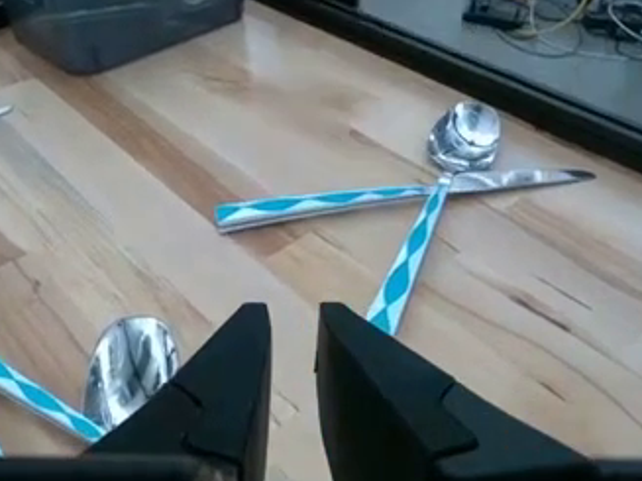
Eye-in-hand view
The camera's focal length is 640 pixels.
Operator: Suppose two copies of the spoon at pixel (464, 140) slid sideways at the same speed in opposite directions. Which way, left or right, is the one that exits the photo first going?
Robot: Right
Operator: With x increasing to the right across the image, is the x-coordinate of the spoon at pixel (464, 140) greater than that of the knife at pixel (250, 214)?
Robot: Yes
